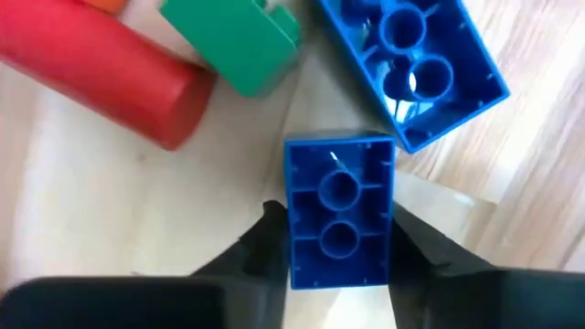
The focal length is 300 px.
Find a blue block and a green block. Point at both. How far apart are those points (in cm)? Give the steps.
Blue block: at (338, 168), depth ≈ 8.4 cm
Green block: at (244, 37), depth ≈ 8.0 cm
Difference in the image plane ≈ 4.4 cm
Depth difference = 8.4 - 8.0 = 0.4 cm
Straight-line distance = sqrt(difference in the image plane^2 + depth difference^2) = sqrt(4.4^2 + 0.4^2) = 4.4 cm
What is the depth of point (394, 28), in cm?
8.9
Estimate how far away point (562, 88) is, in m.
0.105
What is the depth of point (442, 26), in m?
0.089
